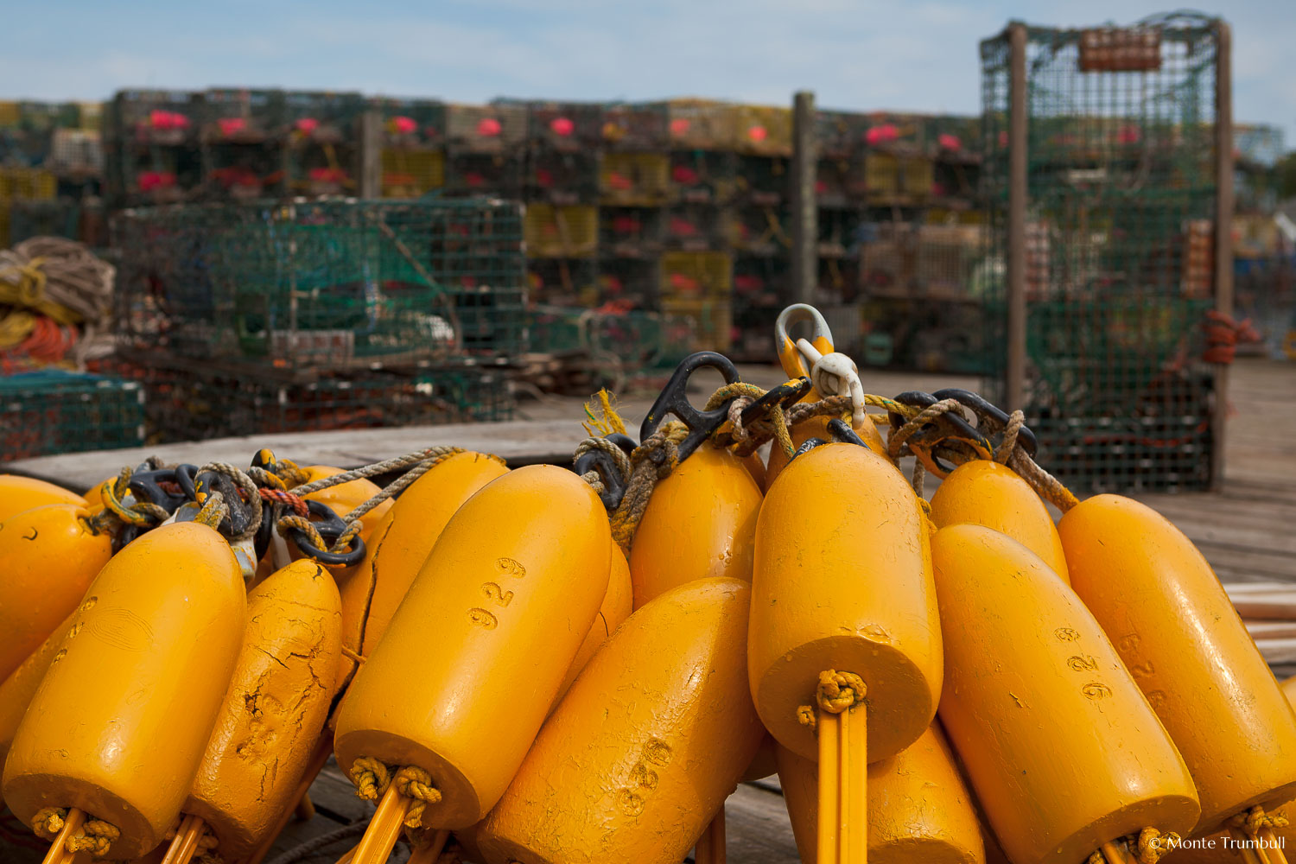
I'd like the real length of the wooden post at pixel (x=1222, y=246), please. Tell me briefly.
The longest visible dimension of the wooden post at pixel (x=1222, y=246) is 1.15 m.
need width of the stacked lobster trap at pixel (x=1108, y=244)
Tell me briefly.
The stacked lobster trap at pixel (x=1108, y=244) measures 0.58 m across.
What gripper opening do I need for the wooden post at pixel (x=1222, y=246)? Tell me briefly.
Side to side, the width of the wooden post at pixel (x=1222, y=246) is about 0.04 m.
